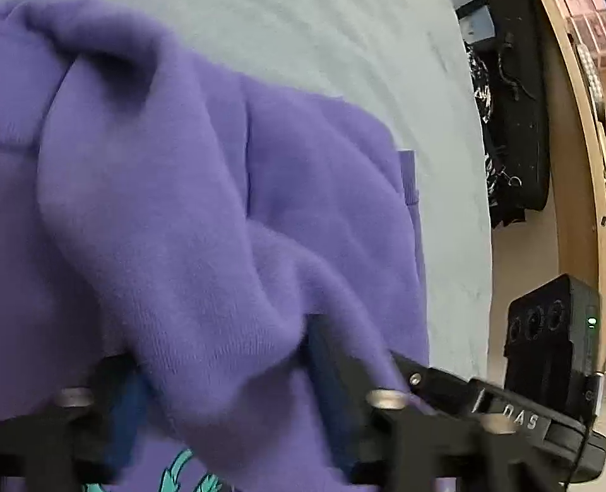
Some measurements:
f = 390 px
[request] Find the depth of the point at <380, 441>. Give it in centimeters. Leave out the unit.
[reply] 7.4
[request] Given the point at <528, 105> and the point at <170, 289>, return the one farther from the camera.
[reply] point at <528, 105>
[request] Distance of the point at <270, 383> from the lens in centimeters? Leave out the unit.
[reply] 11.2
[request] What's the depth of the point at <96, 76> in this frame in centimeters? Leave out the unit.
[reply] 13.3
[request] Estimate the camera's range to the point at <301, 217>. Give it in centimeters. Leave out the unit.
[reply] 20.2
[request] Find the distance between the point at <533, 34> and the camera. Give it in centimeters. Leave out the unit.
[reply] 83.1
[request] Work out how far the point at <301, 217> is from the point at <533, 34>. Give it in centimeters. Leave out the unit.
[reply] 107.7
